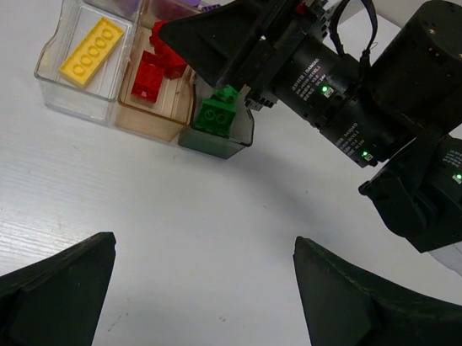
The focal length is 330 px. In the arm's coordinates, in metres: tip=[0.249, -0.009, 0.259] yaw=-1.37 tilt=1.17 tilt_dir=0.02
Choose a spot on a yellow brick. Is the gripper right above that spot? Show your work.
Yellow brick: at (77, 69)
Spot straight below the gripper: (123, 268)
Error right in the image ≈ -0.073 m
Error up in the image ≈ 0.229 m
Image right, in the arm's axes = (cos(yaw), sin(yaw)) = (cos(-1.37), sin(-1.37)) = (0.199, -0.980)
Image up, in the arm's axes = (-sin(yaw), cos(yaw)) = (0.980, 0.199)
Move = error right × image right + error up × image up = -0.073 × (0.199, -0.980) + 0.229 × (0.980, 0.199) = (0.210, 0.117) m
Goal = tip + move = (0.249, -0.009) + (0.210, 0.117) = (0.459, 0.108) m
Distance to move = √(0.210² + 0.117²) = 0.240 m
Lined up (within 0.02 m)? 0.240 ≥ 0.02, so no
